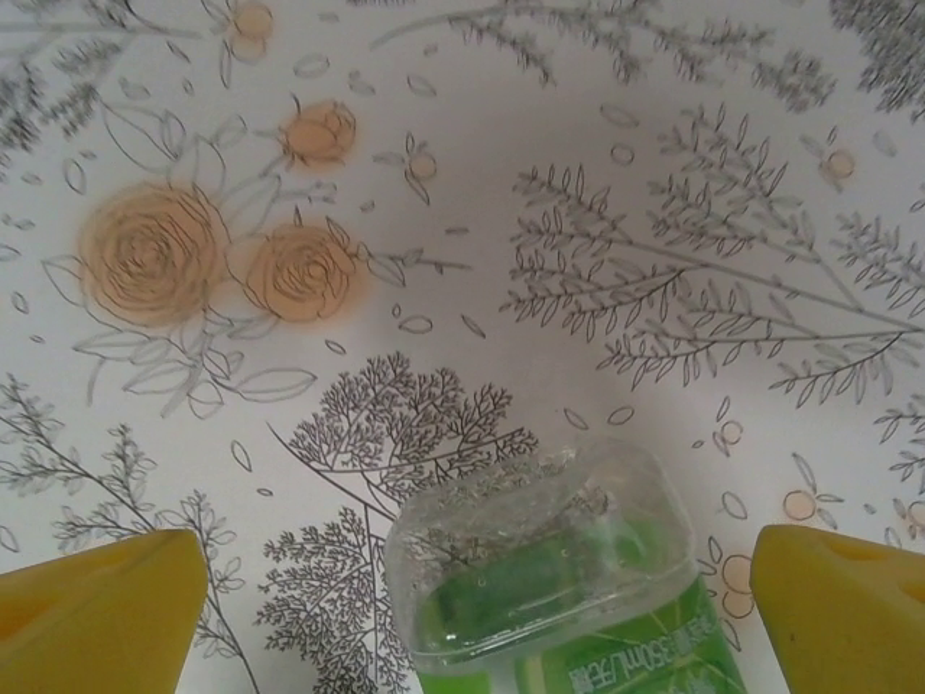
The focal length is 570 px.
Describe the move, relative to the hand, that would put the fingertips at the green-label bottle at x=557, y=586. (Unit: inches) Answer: 0.5 inches right, 0.2 inches down and 0.1 inches back, relative to the hand.
